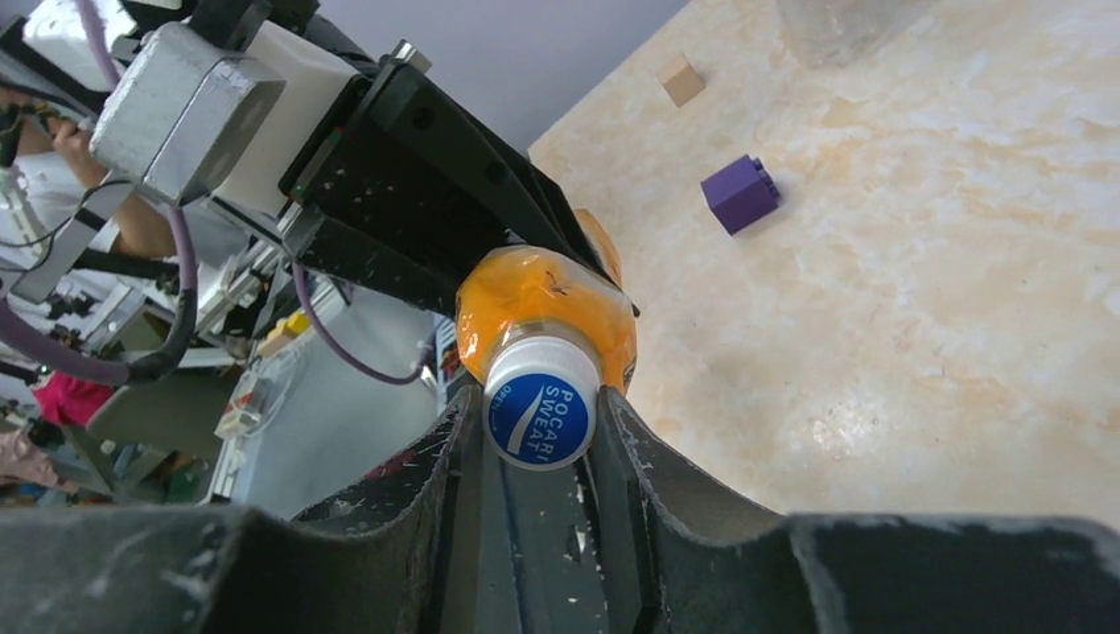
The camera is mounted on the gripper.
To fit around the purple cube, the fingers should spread 4 cm.
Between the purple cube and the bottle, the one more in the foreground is the bottle.
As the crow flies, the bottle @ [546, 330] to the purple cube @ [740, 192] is 27 cm.
